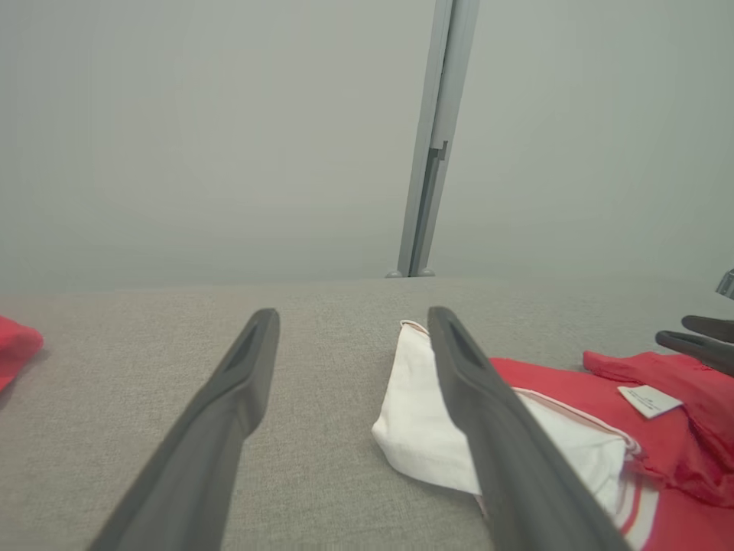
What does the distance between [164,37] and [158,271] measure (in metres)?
0.358

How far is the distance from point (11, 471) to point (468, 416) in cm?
25.3

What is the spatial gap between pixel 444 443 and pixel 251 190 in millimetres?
547

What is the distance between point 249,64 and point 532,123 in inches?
20.02

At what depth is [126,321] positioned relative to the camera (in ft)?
1.068

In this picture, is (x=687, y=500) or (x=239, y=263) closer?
(x=687, y=500)

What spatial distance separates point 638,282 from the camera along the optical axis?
1.741 feet

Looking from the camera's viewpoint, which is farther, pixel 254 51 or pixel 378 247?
pixel 378 247

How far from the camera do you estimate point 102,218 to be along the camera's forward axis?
58.6 cm

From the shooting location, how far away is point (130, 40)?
503 mm

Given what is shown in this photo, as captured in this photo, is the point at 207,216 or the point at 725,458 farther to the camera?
the point at 207,216

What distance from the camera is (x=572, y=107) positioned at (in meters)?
0.715

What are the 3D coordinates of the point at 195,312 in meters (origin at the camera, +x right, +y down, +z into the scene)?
(-0.162, 0.035, 0.349)

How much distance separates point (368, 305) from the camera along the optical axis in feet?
1.264

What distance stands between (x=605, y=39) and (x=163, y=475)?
0.890 metres

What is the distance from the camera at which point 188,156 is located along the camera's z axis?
586mm

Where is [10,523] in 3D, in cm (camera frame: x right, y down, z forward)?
(-17.3, 12.0, 16.3)

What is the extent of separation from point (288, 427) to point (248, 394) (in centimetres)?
17.4

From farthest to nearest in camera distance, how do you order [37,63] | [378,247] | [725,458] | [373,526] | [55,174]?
[378,247] > [55,174] > [37,63] > [725,458] > [373,526]

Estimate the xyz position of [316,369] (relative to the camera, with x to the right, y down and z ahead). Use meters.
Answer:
(-0.038, 0.071, 0.281)

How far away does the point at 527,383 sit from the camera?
9.95 inches

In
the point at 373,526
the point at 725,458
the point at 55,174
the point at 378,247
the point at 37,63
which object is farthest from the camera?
the point at 378,247

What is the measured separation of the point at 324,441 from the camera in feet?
0.732
